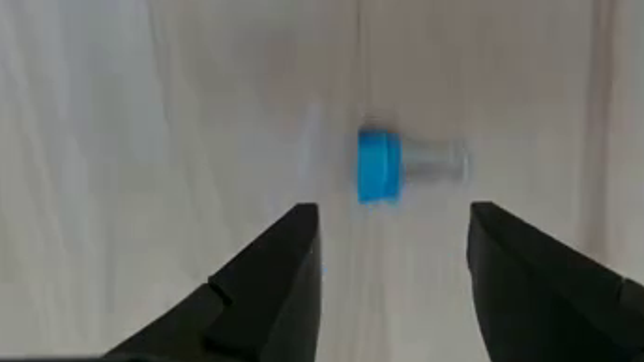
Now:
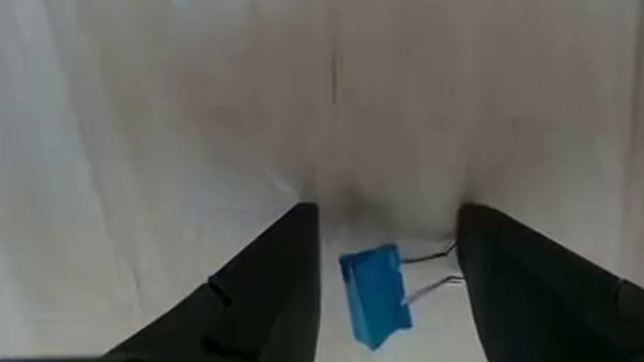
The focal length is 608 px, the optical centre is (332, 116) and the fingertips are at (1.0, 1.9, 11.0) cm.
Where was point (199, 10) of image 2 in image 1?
out of view
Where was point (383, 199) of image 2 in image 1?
[395, 121]
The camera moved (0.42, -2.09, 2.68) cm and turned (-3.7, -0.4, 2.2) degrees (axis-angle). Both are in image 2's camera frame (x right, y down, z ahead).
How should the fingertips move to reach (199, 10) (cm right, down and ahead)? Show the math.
Match in image 1: out of view, so can't triangulate
Estimated depth: about 9.0 cm
Right of the camera = (x - centre x) * depth / focal length = (199 - 332) * 9.0 / 608 = -2.0 cm
Down from the camera = (y - centre y) * depth / focal length = (10 - 116) * 9.0 / 608 = -1.6 cm
Offset = (right, down, depth) - fingertips = (-2.0, -1.6, 9.0) - (1.0, 1.9, 11.0) = (-3.0, -3.5, -2.0) cm
Is that point where the fingertips would close? no
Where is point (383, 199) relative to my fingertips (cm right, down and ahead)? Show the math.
Match in image 1: (395, 121)
Lens distortion: small
Corrected for the turn = (395, 121) rotated by (3.7, 0.4, -2.2) degrees = (399, 79)
Shift in y = 79 - 199 = -120 px
Pixels from centre = 79 - 116 = -37 px
Depth = (focal length * move down - pixels from centre * move ahead) / shift = (608 * (-2.09) - (-37) * 2.68) / (-120) = (-1270.72 - (-99.16)) / (-120) = -1171.56 / (-120) = 9.8 cm
Right of the camera = (x - centre x) * depth / focal length = (383 - 332) * 9.8 / 608 = 0.8 cm
Down from the camera = (y - centre y) * depth / focal length = (199 - 116) * 9.8 / 608 = 1.3 cm
Offset = (right, down, depth) - fingertips = (0.8, 1.3, 9.8) - (1.0, 1.9, 11.0) = (-0.2, -0.6, -1.2) cm
Is that point where the fingertips would close? yes
